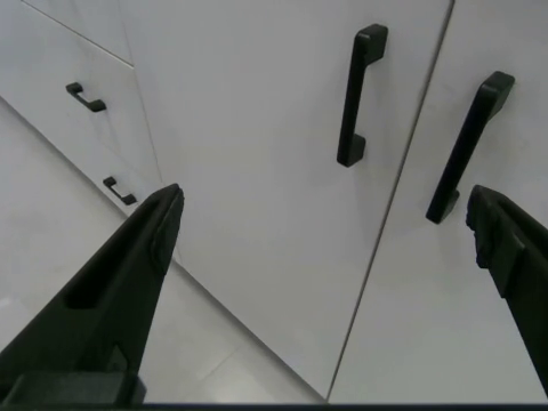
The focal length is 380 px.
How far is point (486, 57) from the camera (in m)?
0.20
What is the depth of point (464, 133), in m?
0.20
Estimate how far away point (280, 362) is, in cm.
73.0
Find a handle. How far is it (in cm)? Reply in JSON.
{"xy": [494, 89], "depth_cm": 18.3}
